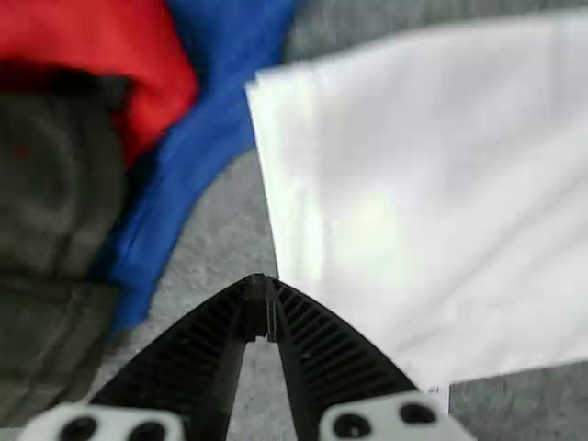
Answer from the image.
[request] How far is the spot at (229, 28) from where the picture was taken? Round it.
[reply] 14 cm
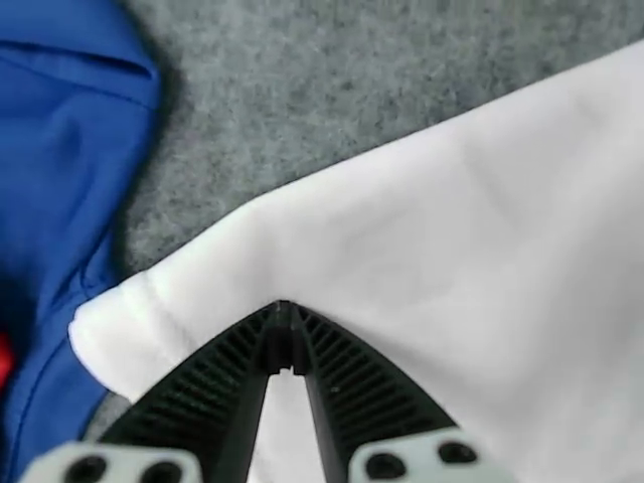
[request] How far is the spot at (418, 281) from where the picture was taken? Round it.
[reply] 11 cm
